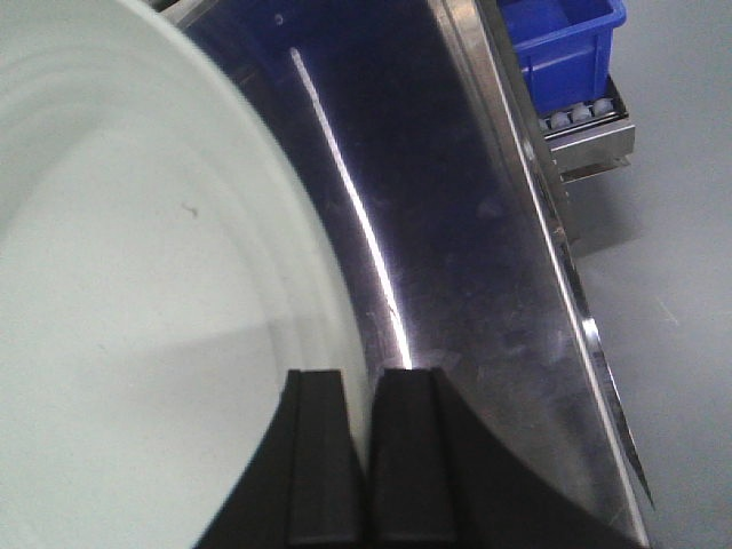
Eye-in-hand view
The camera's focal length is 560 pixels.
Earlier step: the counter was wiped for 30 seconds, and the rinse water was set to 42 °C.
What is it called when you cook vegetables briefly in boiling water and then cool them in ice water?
Blanching

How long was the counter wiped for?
30 seconds

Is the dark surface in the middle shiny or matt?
Shiny, with reflections

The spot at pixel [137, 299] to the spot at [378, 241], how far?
About 20.9 cm.

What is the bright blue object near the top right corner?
It is a blue open-topped bin.

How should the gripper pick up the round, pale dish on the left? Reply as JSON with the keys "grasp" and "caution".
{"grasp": "pinch the rim", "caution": "grip gently and keep it level"}

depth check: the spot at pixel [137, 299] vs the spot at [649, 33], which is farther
The spot at [649, 33].

